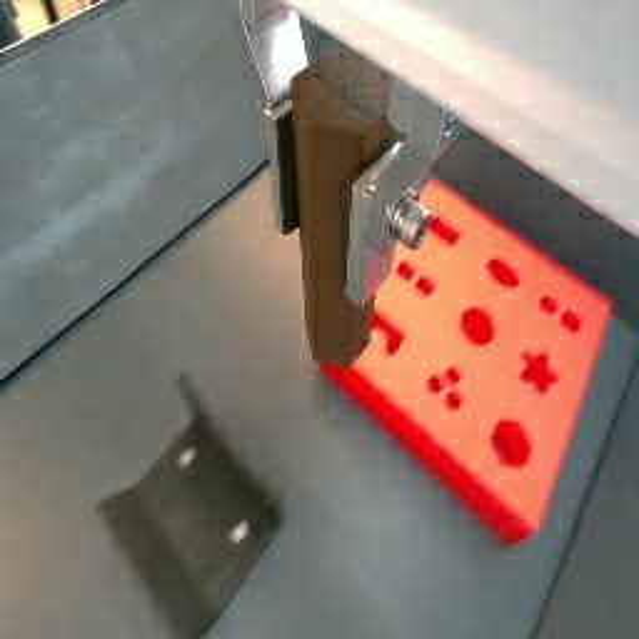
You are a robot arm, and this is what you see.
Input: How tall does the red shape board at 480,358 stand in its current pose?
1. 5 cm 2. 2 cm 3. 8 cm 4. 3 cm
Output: 1.
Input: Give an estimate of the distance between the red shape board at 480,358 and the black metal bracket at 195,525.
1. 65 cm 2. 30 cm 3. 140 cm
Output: 2.
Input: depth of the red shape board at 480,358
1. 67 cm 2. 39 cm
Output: 2.
